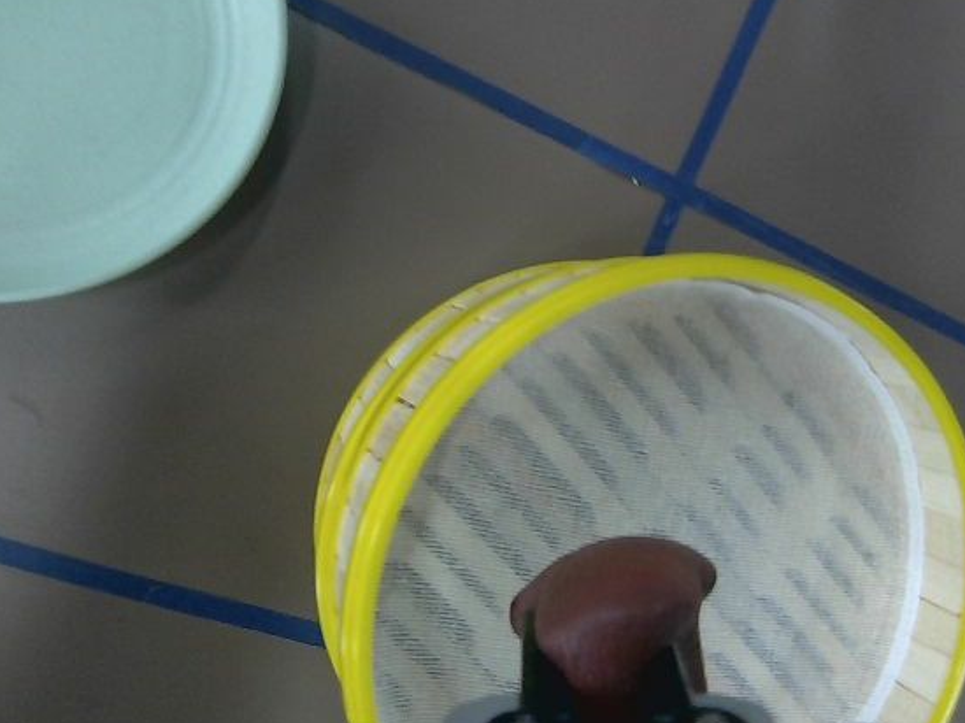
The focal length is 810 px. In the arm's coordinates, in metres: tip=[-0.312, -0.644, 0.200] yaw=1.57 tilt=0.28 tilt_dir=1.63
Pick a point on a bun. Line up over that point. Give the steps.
Bun: pixel (613, 611)
Spot straight below the gripper: (479, 522)
Error right in the picture ≈ -0.003 m
Error up in the picture ≈ 0.019 m (measured in the arm's xy plane; from this camera angle, the point appears below the landing spot)
Picture right, in the arm's axes = (cos(yaw), sin(yaw)) = (cos(1.57), sin(1.57)) = (0.001, 1.000)
Picture up, in the arm's axes = (-sin(yaw), cos(yaw)) = (-1.000, 0.001)
Move = error right × picture right + error up × picture up = -0.003 × (0.001, 1.000) + 0.019 × (-1.000, 0.001) = (-0.019, -0.003) m
New position = tip + move = (-0.312, -0.644) + (-0.019, -0.003) = (-0.331, -0.647) m
Distance to move = √((-0.019)² + (-0.003)²) = 0.019 m
Lined up before the move (within 0.02 m)? 0.019 < 0.02, so yes
